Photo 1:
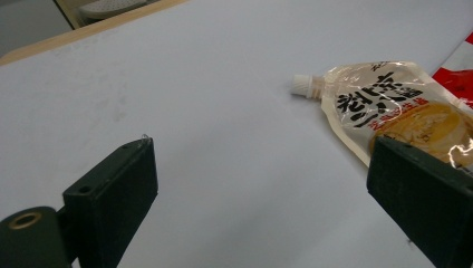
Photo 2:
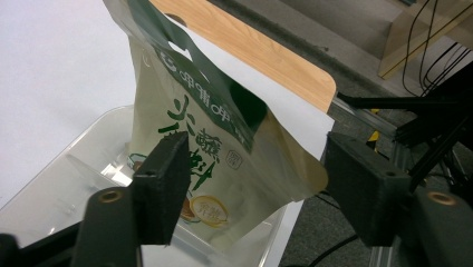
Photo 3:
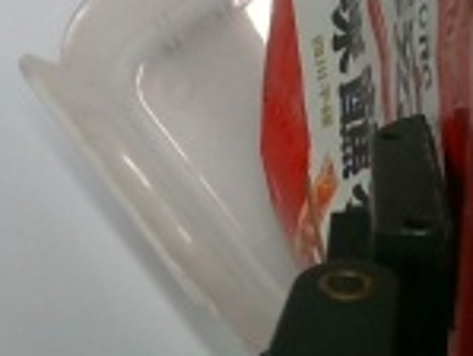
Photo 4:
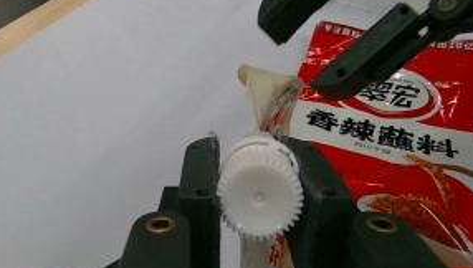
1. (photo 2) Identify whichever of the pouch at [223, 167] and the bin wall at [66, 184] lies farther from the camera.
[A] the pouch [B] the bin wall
[B] the bin wall
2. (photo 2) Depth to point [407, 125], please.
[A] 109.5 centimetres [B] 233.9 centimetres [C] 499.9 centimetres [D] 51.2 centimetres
[A] 109.5 centimetres
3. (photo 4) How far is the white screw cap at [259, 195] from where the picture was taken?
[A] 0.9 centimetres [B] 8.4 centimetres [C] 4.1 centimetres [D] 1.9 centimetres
[B] 8.4 centimetres
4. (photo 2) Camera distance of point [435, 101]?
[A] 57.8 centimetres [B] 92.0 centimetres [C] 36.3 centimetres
[B] 92.0 centimetres
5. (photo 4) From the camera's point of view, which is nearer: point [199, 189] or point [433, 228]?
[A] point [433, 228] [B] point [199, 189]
[B] point [199, 189]
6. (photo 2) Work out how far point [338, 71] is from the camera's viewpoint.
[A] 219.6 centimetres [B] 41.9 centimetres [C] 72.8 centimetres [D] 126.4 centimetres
[D] 126.4 centimetres
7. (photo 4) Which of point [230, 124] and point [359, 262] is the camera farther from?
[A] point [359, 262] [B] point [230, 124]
[B] point [230, 124]
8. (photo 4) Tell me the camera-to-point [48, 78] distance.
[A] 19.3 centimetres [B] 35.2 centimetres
[B] 35.2 centimetres
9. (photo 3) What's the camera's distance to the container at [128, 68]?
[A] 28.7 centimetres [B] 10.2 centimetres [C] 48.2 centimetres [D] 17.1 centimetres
[A] 28.7 centimetres
